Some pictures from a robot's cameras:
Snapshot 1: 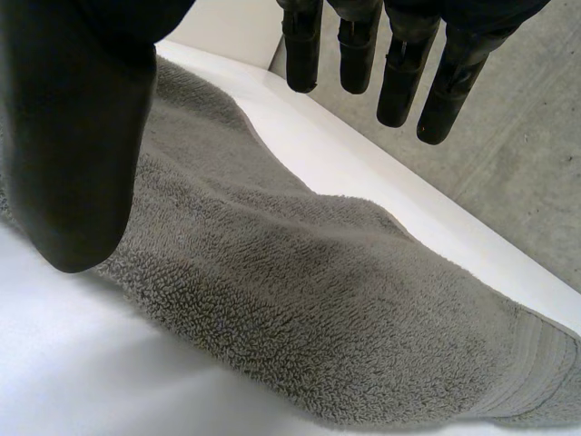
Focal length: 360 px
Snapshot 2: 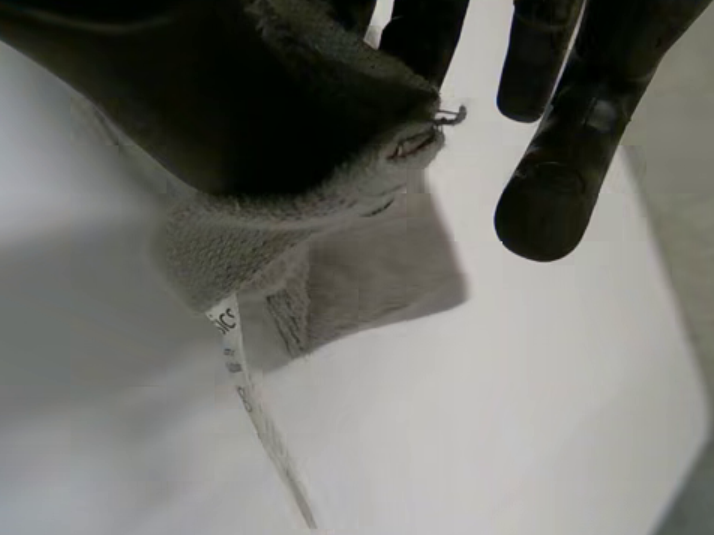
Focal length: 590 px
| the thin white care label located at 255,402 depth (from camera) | 27.7 centimetres |
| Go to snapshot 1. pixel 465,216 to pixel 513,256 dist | 9.6 centimetres |
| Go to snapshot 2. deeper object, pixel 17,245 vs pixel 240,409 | pixel 240,409 |
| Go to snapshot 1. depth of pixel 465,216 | 60.1 centimetres |
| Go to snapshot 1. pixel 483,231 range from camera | 57.9 centimetres |
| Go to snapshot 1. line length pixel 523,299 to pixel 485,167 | 27.0 centimetres |
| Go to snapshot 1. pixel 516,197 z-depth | 58.2 centimetres |
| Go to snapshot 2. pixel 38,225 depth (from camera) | 23.1 centimetres |
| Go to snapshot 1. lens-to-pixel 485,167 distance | 61.0 centimetres |
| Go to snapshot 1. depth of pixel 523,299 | 41.9 centimetres |
